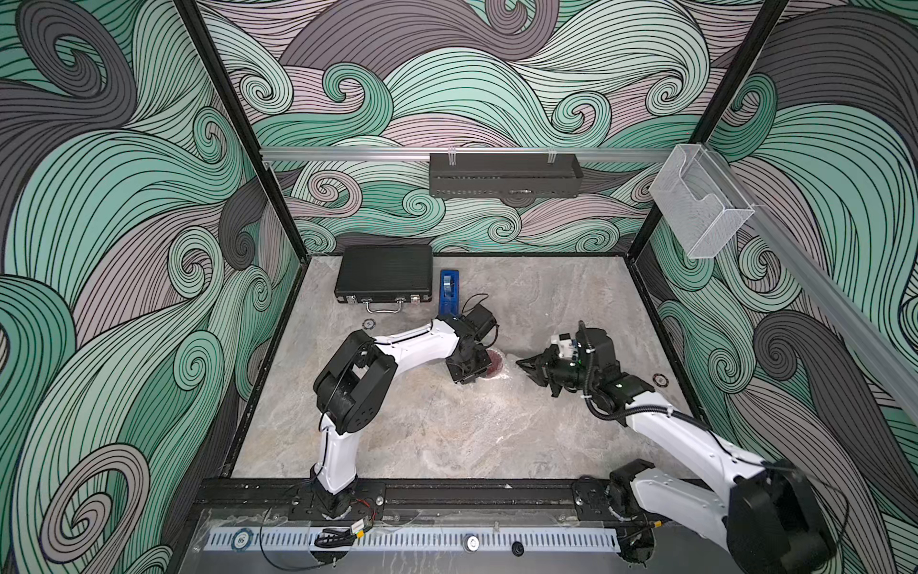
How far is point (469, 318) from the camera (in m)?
0.761
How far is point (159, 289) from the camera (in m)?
0.672
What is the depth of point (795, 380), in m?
0.693
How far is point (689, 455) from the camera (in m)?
0.486
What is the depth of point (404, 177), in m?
1.056
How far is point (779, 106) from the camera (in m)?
0.728
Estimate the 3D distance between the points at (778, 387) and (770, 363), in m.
0.049
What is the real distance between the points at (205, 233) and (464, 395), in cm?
73.3
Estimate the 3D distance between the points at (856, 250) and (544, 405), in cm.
65.3
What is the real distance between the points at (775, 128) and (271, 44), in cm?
111.0
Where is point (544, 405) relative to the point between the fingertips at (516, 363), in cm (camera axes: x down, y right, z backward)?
12.7, 8.7, -7.7
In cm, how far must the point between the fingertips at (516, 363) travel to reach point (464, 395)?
18.5
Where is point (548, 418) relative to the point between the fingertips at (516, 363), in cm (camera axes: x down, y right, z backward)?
15.2, 9.1, -5.8
